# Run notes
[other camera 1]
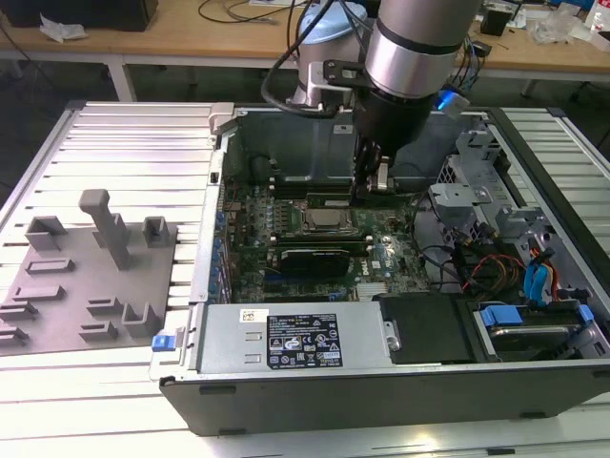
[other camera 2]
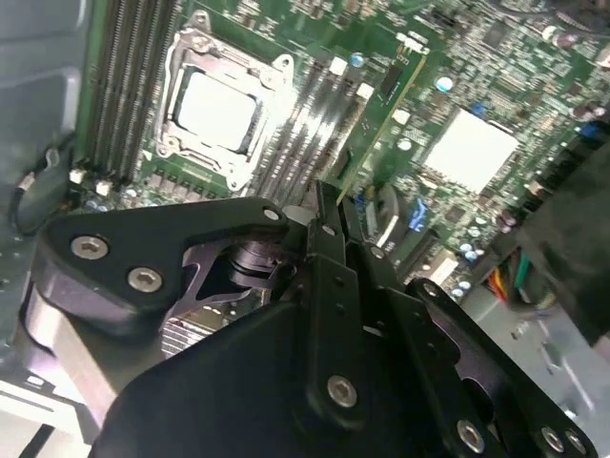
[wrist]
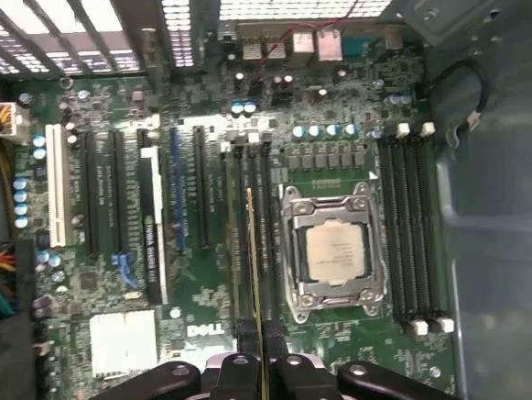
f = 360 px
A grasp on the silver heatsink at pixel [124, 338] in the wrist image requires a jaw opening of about 0.04 m.
